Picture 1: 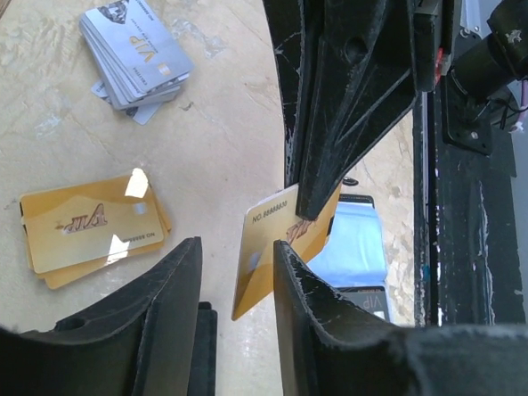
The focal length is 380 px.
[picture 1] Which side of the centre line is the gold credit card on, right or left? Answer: Left
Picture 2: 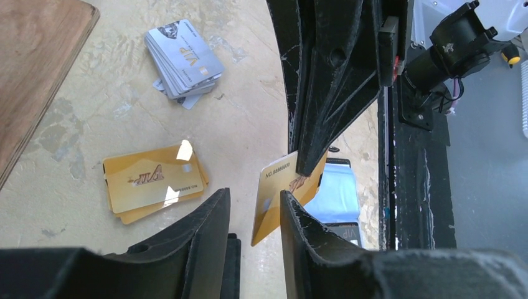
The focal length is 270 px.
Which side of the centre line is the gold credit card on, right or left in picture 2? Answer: Left
